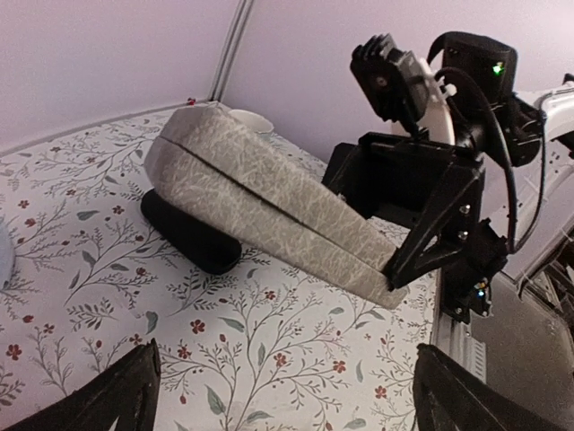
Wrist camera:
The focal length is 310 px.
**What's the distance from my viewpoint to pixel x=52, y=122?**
approx. 44.2 centimeters

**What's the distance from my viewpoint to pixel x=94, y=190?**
approx. 38.7 centimeters

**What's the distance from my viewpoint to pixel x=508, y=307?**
approx. 55.7 centimeters

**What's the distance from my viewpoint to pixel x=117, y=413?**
approx. 6.8 centimeters

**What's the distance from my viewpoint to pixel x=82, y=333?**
approx. 23.8 centimeters

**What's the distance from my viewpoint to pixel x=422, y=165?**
approx. 18.7 centimeters

